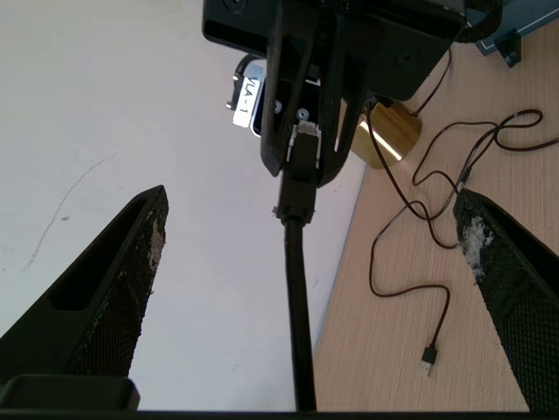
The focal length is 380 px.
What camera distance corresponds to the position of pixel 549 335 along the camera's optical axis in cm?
6.4

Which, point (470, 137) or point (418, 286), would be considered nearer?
point (418, 286)

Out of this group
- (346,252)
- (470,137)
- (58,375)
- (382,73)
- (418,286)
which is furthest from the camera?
(346,252)

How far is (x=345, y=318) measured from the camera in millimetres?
538

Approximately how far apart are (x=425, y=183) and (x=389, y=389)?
0.973ft

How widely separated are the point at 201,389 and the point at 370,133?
0.430 meters

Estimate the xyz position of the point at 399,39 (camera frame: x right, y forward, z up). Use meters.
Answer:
(0.053, 0.166, 0.075)

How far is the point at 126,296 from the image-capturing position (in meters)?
0.073

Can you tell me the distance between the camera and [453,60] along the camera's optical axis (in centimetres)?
68.2

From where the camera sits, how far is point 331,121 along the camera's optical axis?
0.139m

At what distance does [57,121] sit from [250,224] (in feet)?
0.905

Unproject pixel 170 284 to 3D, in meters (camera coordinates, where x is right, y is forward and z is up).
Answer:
(-0.135, 0.470, -0.093)

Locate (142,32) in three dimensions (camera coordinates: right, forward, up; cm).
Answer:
(-19.7, 54.3, 25.3)

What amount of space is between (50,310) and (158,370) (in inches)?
16.69

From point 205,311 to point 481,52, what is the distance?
589mm

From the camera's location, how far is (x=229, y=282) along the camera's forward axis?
51.1 cm

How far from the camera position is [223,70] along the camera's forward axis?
0.605m

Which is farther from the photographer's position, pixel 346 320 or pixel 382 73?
pixel 346 320

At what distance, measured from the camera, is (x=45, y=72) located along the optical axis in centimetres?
45.6

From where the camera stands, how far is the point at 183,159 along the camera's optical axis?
0.525 meters

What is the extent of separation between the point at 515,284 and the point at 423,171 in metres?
0.541

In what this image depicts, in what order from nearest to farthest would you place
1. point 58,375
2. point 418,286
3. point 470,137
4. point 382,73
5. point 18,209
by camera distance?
point 58,375
point 382,73
point 18,209
point 418,286
point 470,137

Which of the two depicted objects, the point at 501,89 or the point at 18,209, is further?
the point at 501,89
